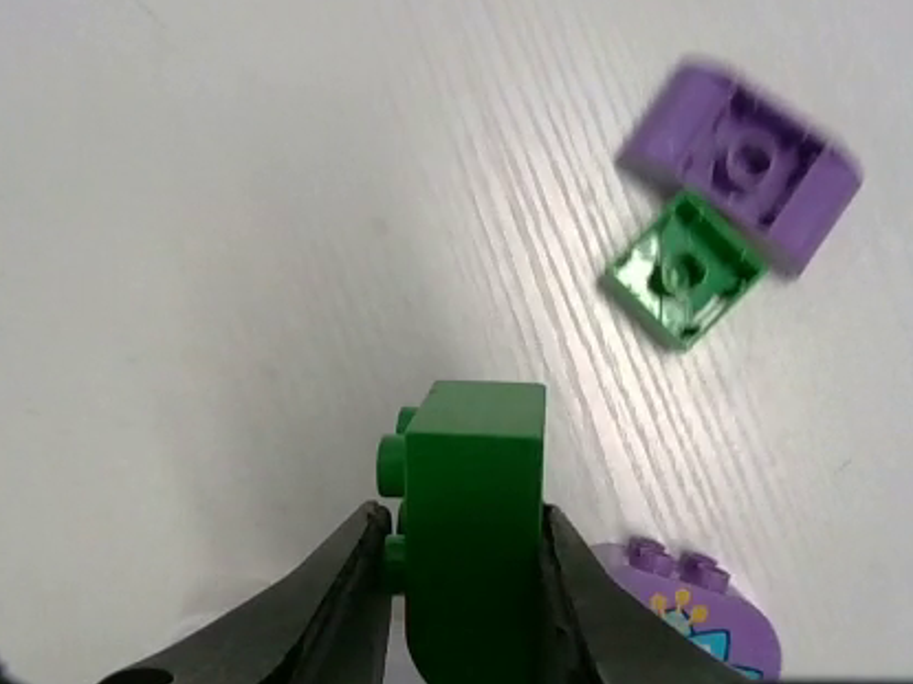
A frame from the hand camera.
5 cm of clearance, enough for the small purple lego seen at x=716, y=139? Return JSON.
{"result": true}
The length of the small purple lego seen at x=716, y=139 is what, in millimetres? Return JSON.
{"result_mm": 60}
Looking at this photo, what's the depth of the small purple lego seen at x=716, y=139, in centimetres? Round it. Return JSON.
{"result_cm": 24}
